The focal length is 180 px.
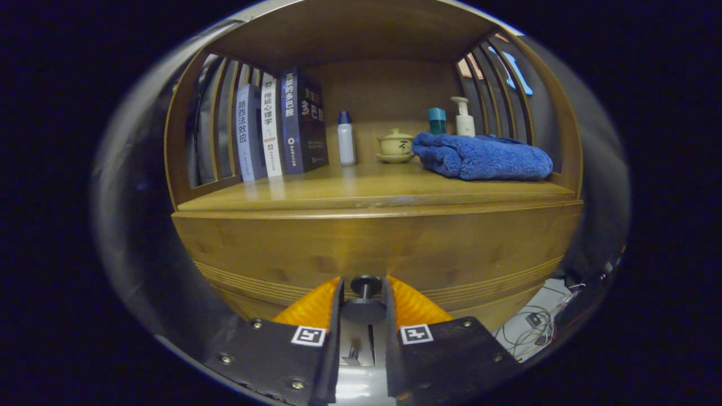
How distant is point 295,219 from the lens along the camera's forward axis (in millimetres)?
127

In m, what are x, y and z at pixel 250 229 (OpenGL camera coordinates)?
(-0.096, -0.019, -0.133)

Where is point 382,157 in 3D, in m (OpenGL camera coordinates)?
(0.036, 0.127, -0.372)

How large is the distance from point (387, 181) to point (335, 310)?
14.6 centimetres

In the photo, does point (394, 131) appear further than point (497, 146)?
Yes

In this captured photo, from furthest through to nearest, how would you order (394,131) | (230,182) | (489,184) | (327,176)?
(394,131) > (230,182) > (327,176) > (489,184)

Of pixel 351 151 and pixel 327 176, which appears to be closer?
pixel 327 176

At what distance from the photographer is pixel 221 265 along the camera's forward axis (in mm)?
157

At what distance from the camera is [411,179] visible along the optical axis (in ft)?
0.633

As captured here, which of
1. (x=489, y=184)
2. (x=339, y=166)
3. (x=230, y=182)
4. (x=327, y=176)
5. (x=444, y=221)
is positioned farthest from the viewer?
(x=339, y=166)

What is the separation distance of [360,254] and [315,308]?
0.056m

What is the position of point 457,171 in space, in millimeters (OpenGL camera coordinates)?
(97, 48, -174)

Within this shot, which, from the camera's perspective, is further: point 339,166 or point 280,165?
point 339,166

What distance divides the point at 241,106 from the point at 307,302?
0.417m

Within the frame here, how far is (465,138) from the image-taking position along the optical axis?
6.64 inches

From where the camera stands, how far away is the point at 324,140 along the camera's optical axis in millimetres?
434

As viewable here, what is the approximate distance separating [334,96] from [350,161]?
0.239 m

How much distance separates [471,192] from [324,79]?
513mm

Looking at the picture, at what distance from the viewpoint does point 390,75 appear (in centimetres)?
36.8

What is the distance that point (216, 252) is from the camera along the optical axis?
0.151 m

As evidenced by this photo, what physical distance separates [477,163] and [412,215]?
105 mm

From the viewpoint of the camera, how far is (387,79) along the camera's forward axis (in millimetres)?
374

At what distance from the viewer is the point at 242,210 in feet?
0.463
